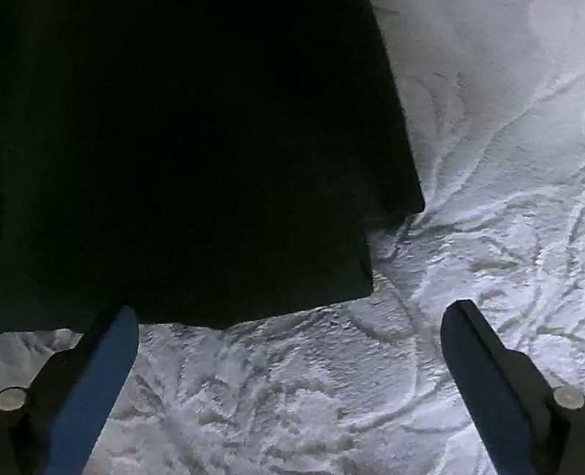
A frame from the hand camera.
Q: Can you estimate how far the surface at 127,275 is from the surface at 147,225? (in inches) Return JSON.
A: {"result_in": 0.7}
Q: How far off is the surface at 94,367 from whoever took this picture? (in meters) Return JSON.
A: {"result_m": 0.090}
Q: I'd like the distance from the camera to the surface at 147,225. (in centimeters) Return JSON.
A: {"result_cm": 13.7}
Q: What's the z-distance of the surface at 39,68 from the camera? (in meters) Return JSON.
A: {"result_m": 0.139}
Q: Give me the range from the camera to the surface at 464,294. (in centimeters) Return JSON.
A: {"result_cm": 14.5}
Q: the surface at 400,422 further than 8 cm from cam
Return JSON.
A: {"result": true}
